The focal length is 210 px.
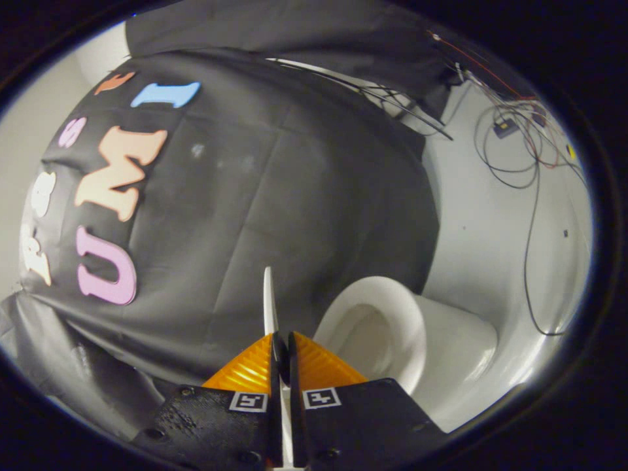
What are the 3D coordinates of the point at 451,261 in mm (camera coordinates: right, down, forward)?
(398, 80, 505)

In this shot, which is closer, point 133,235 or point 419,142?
point 133,235

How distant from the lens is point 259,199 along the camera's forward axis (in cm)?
53.1

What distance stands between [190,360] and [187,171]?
2.319 ft

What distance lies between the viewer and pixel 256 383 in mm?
71

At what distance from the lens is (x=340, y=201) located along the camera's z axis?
0.565 metres

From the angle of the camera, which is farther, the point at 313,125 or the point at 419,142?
the point at 419,142

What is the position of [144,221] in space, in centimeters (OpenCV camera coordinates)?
(-50.8, -5.4, 48.4)

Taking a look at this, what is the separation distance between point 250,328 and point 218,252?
272 millimetres

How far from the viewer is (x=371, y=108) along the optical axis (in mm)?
610

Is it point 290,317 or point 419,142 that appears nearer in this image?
point 290,317

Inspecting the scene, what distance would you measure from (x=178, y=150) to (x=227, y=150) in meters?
0.161

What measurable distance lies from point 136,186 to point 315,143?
1.885ft

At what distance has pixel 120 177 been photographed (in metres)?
0.449

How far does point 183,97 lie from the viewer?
0.459 metres

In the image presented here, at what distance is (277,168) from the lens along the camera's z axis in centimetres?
53.4

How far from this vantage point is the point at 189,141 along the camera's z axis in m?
0.488

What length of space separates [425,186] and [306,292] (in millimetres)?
556

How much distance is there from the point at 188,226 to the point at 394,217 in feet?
1.964

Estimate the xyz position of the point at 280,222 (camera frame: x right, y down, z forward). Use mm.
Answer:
(-86, -40, 540)

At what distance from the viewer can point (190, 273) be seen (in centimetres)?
51.3
